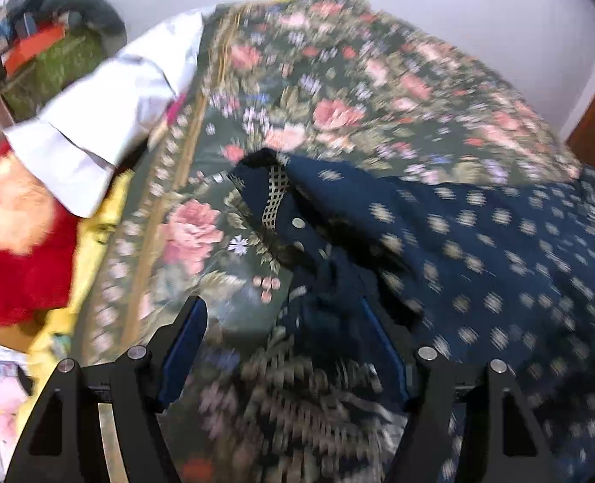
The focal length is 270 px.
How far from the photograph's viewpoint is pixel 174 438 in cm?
10.8

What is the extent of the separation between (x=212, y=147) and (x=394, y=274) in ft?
0.640

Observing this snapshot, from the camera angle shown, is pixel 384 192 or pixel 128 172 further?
pixel 128 172

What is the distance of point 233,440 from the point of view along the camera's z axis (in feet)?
0.394

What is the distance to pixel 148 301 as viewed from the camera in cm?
15.1

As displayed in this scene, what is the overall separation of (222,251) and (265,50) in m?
0.296

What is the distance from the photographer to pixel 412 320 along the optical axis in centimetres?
15.6

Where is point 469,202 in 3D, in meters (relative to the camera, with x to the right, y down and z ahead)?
(0.131, -0.029, 0.169)

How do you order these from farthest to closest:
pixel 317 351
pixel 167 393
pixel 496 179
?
1. pixel 496 179
2. pixel 317 351
3. pixel 167 393

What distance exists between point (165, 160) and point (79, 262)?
0.482 ft

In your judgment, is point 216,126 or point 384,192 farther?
point 216,126

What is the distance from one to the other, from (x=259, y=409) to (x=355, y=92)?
348 millimetres

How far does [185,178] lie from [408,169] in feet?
0.627

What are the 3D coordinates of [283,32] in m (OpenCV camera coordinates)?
(-0.017, -0.323, 0.314)

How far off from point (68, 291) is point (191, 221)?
180mm

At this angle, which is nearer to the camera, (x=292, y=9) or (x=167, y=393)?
(x=167, y=393)

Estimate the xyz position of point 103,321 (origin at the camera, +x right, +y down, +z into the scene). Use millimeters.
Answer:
(-124, 54, 131)

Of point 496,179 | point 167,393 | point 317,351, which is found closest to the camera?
point 167,393

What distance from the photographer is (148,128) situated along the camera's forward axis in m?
0.263

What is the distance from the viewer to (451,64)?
0.355 m

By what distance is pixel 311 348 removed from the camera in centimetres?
14.6

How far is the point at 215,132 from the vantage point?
241 millimetres

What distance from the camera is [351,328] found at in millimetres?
150
